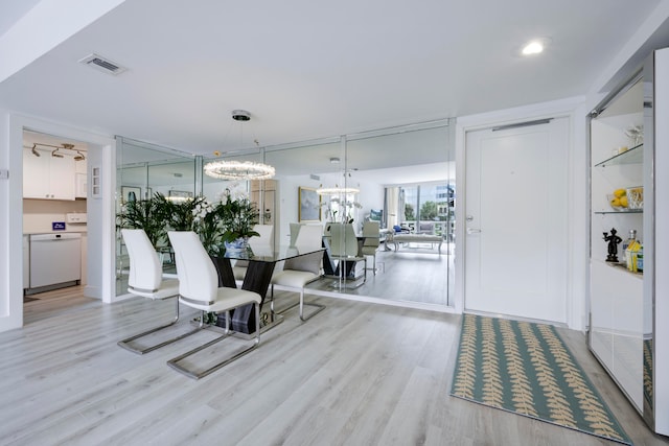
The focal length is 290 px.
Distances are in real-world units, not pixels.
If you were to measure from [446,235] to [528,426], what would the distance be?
92.8 inches

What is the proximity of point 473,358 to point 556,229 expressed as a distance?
1805 millimetres

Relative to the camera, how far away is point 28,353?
2445mm

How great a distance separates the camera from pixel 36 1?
197 cm

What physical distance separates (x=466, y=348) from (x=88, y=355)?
319 centimetres

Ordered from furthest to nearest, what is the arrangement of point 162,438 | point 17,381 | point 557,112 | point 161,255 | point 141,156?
point 141,156, point 161,255, point 557,112, point 17,381, point 162,438

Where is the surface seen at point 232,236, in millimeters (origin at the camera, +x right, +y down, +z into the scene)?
(-982, 131, 2824)

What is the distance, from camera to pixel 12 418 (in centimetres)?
166

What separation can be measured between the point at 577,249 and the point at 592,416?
1.86 metres

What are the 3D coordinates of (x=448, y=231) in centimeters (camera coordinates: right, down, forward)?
(144, 11, 369)

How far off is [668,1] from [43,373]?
15.0 feet

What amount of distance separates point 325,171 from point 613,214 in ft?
11.4

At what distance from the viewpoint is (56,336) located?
9.15 ft

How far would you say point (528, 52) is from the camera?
2.11 metres

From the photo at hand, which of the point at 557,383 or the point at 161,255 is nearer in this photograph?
the point at 557,383

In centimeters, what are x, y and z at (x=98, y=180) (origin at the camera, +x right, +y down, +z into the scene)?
(-333, -61, 414)

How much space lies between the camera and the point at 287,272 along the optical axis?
358 centimetres

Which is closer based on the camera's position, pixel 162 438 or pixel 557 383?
pixel 162 438

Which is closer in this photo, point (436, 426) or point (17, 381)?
point (436, 426)

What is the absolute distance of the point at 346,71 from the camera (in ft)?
7.77

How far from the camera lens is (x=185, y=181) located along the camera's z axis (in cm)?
528

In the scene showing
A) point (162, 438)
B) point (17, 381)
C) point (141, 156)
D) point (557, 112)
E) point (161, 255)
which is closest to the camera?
point (162, 438)

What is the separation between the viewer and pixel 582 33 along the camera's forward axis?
6.23 ft
